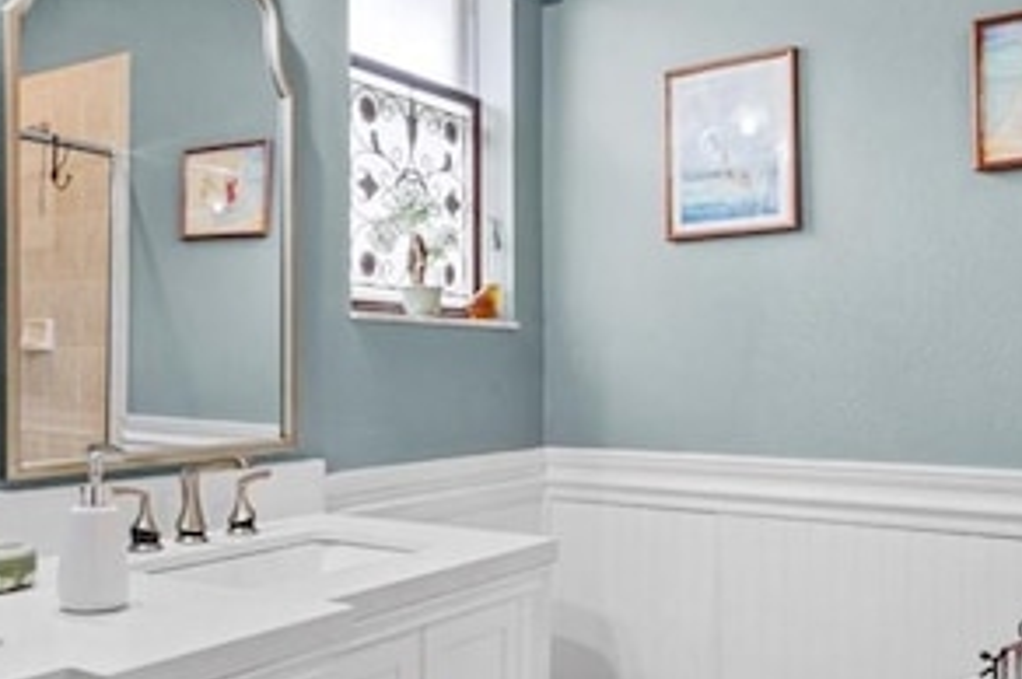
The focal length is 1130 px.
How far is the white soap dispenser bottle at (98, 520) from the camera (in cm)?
129.8
